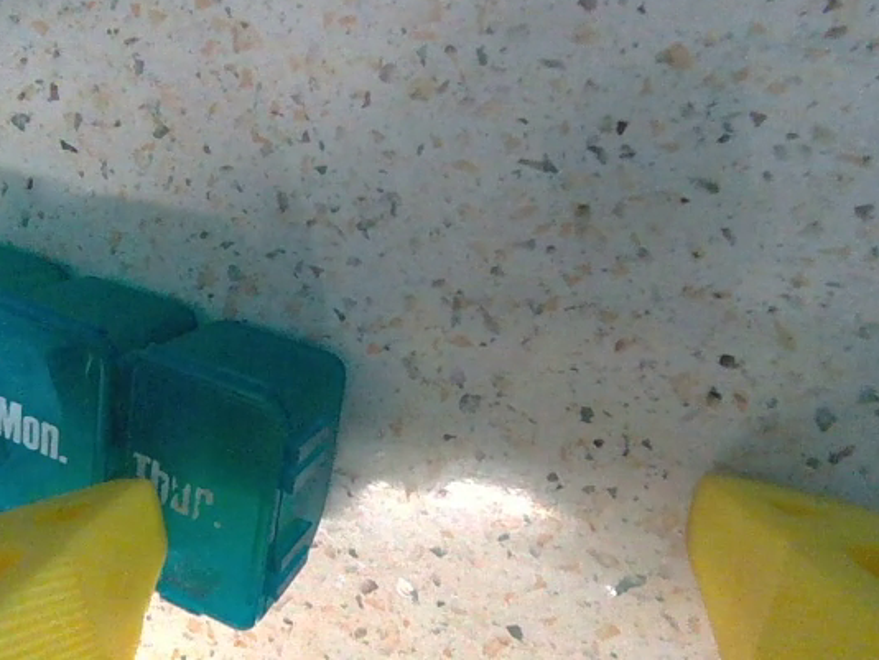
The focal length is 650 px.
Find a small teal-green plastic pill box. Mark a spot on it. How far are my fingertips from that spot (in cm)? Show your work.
Where the fingertips would meet: pixel (423, 511), depth ≈ 9.3 cm
Small teal-green plastic pill box: pixel (234, 409), depth ≈ 8.9 cm
Forward = object depth − fingertip depth = 8.9 − 9.3 = -0.4 cm
Right of the fingertips ≈ -2.6 cm
Down from the fingertips ≈ -1.6 cm
Distance = √(forward² + right² + down²) = √((-0.4)² + (-2.6)² + (-1.6)²) = 3.1 cm
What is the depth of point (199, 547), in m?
0.095
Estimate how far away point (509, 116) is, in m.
0.093
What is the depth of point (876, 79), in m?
0.079
